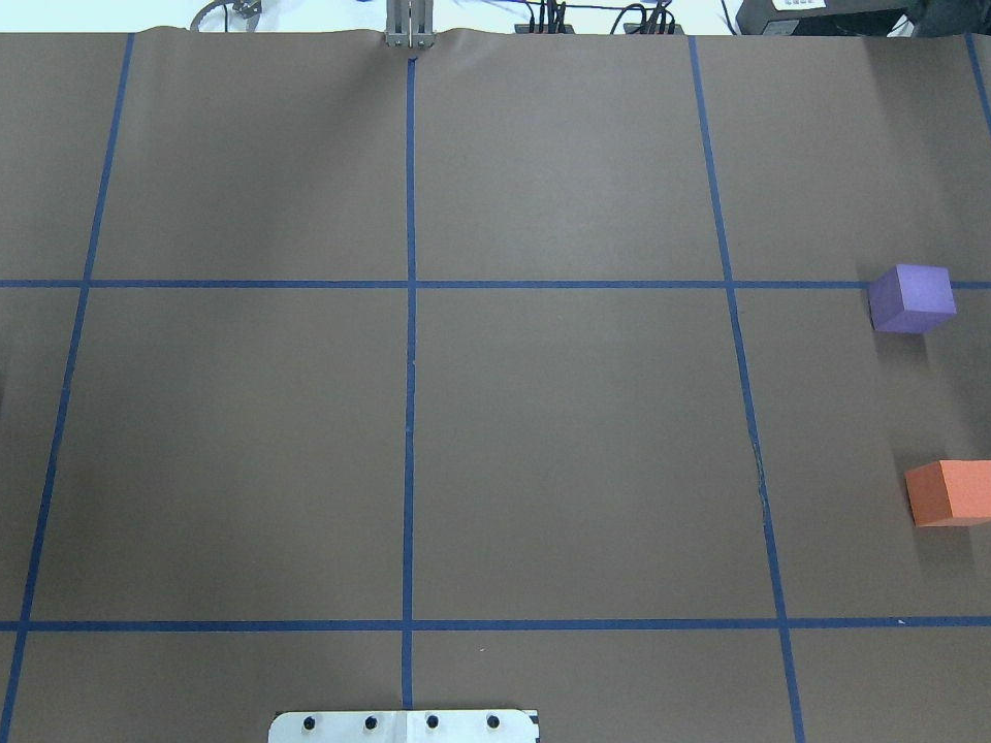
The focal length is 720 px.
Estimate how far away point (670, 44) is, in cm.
104.2
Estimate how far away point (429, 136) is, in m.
0.979
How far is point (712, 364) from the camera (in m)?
0.865
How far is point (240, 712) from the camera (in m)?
0.726
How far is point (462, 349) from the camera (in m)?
0.865
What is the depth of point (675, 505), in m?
0.806
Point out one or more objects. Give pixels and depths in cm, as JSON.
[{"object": "orange foam block", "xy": [954, 492], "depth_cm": 75.5}, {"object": "grey metal clamp", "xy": [249, 10], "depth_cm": 117.5}, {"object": "black equipment box", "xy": [755, 18], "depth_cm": 114.2}, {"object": "purple foam block", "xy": [903, 298], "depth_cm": 83.6}]
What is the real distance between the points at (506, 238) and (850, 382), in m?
0.447
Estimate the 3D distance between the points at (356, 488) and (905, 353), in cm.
67.7
